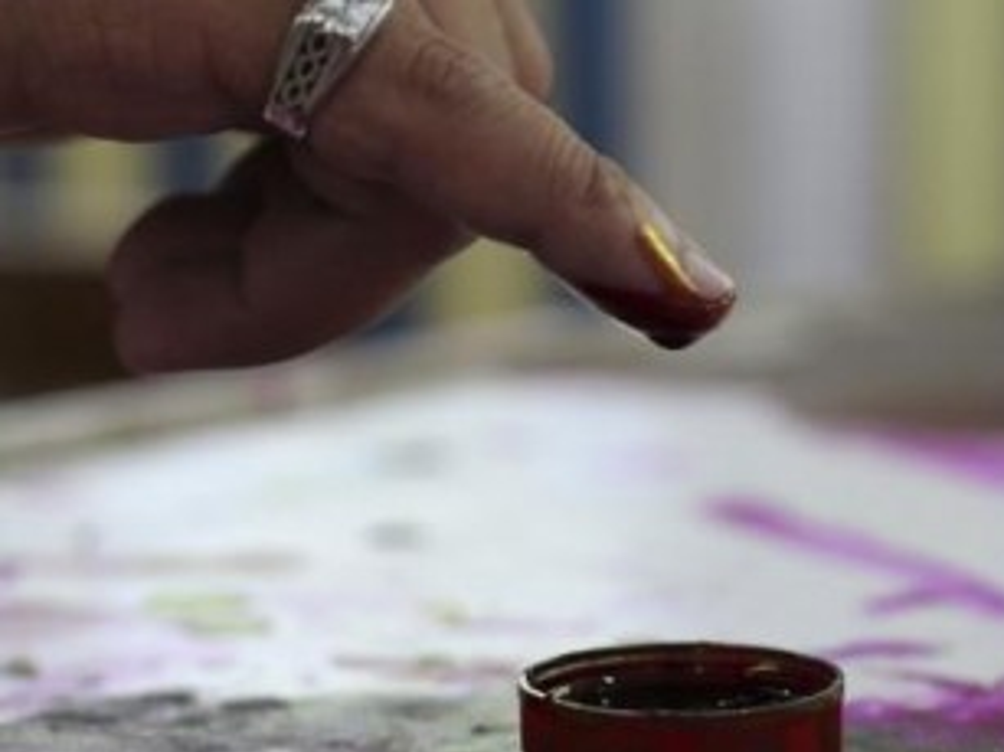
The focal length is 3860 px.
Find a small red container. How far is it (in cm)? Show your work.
Position in the image: (681, 734)
Endpoints: (521, 730), (838, 730)
Size in the image = 838 - 521 = 317 px
Physical size ≈ 3.6 cm
Depth = focal length × physical size / size in the image = 3860 × 3.6 / 317 = 43.8 cm
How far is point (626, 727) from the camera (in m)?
0.433
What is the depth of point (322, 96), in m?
0.461
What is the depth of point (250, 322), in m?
0.515
